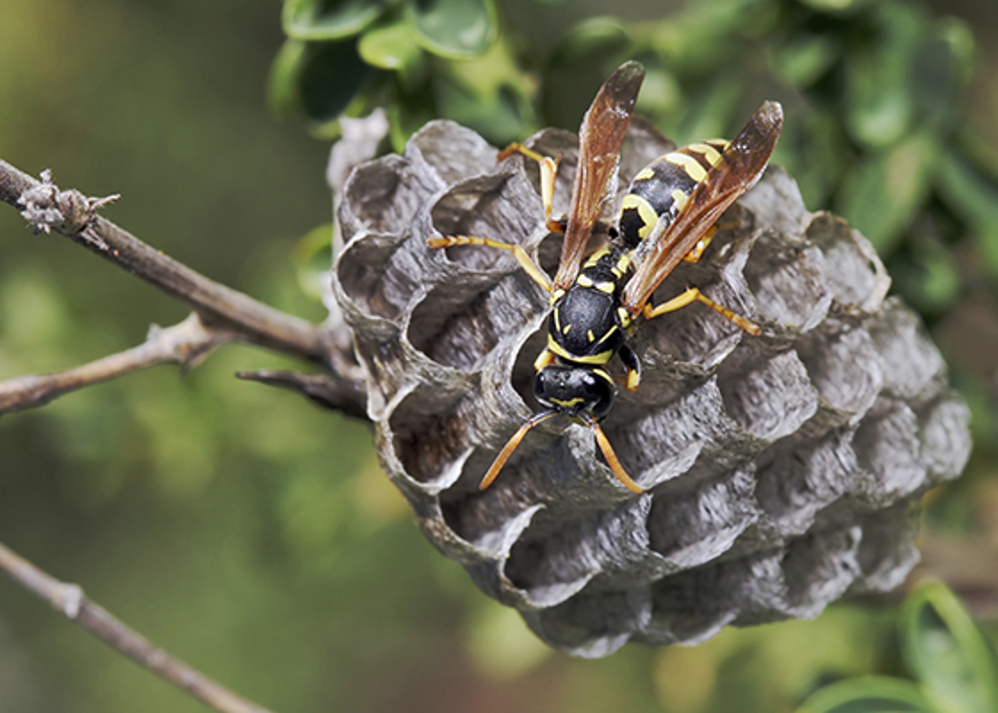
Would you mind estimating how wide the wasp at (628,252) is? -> 1.5 cm
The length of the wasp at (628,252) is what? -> 2.4 cm
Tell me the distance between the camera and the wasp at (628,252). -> 7.3 cm
